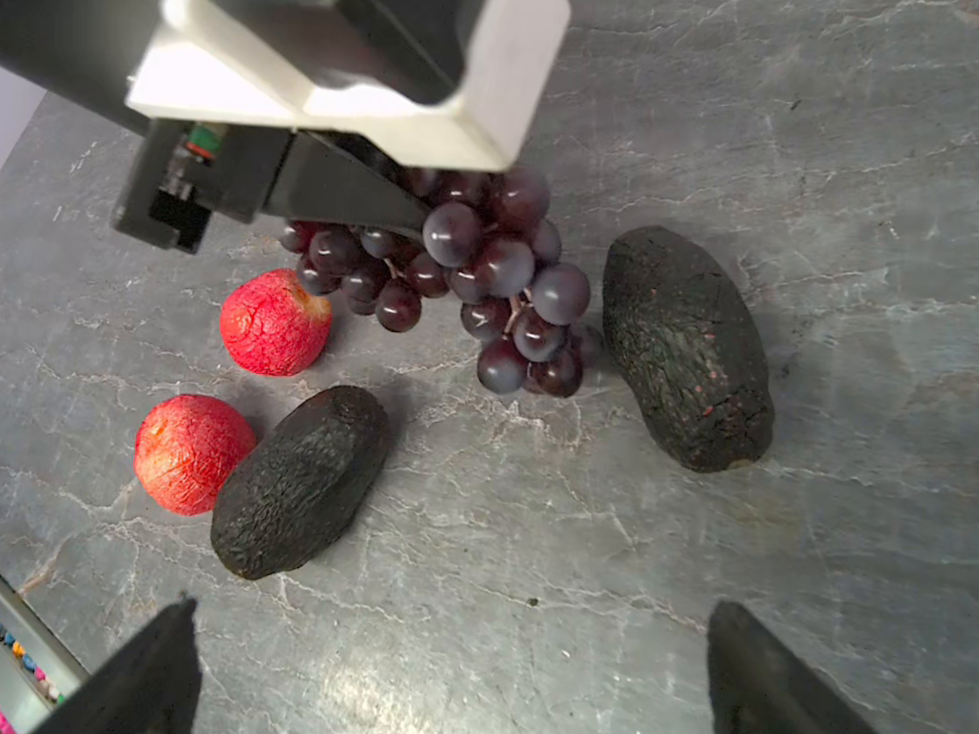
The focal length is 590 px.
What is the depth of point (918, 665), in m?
0.18
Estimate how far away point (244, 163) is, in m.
0.14
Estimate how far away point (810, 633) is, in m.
0.19
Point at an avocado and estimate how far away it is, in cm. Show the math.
Pixel: (292, 493)
Edge pixels: (260, 442), (347, 527)
Size in the image = √((347 - 260)² + (527 - 442)²) = 122 px
Actual size ≈ 5.3 cm
Distance from the camera = focal length · actual size / size in the image = 590 · 5.3 / 122 = 25.6 cm
